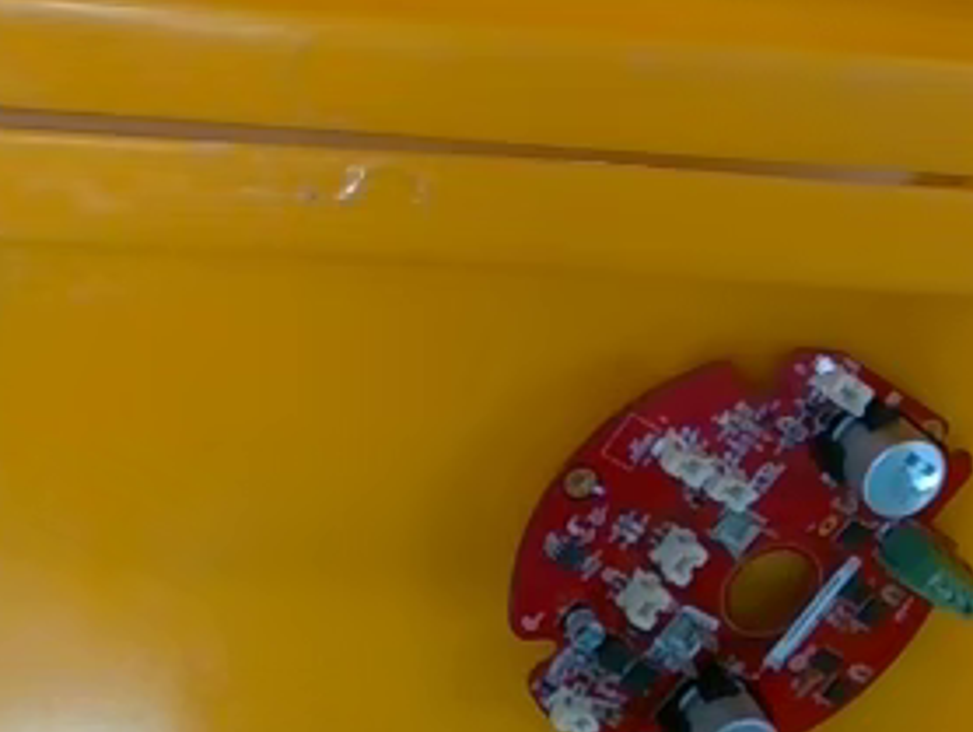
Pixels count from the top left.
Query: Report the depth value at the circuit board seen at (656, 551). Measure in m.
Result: Approximately 0.26 m.
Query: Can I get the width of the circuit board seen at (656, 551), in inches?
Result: Approximately 4 in.
